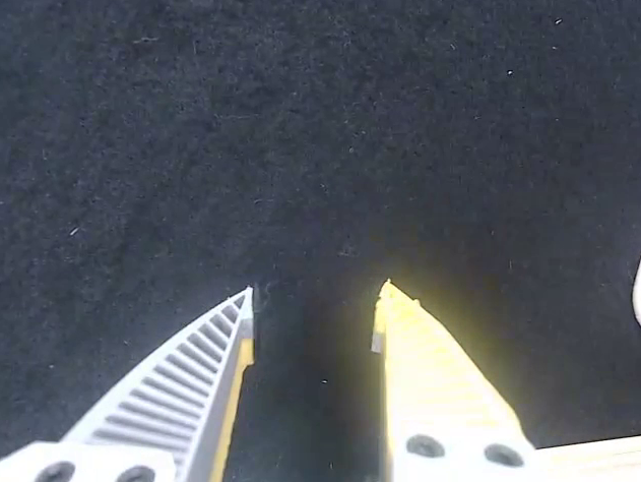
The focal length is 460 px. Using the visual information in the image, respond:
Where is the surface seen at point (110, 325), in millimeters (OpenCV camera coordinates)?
(-70, 28, 154)

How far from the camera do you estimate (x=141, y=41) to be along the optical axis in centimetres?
16.5

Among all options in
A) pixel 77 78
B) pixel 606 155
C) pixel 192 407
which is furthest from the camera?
pixel 606 155

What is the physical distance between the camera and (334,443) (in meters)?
0.17

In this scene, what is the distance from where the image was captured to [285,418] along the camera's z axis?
0.544 feet

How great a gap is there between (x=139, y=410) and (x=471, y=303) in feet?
0.46

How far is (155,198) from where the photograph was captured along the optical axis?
16.1 cm

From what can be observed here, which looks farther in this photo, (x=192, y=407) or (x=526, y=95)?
(x=526, y=95)

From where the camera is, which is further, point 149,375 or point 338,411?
point 338,411

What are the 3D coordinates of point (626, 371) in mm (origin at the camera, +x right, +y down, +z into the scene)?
(132, 56, 203)

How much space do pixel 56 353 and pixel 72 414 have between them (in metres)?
0.02

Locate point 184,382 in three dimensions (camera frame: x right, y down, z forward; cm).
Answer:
(-2.7, 2.9, 9.3)

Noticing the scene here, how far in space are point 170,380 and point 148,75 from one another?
0.12 metres

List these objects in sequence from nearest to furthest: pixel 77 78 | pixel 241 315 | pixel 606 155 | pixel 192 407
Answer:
1. pixel 192 407
2. pixel 241 315
3. pixel 77 78
4. pixel 606 155

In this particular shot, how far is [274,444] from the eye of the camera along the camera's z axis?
0.538ft

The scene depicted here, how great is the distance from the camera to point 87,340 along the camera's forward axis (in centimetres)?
15.2

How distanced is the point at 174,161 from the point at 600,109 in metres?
0.19

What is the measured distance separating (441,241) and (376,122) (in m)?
0.06

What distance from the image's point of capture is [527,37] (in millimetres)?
209

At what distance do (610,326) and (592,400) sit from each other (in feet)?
0.10

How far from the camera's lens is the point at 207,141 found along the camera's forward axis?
168mm

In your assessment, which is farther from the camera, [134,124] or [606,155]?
[606,155]

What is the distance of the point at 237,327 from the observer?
0.367 ft
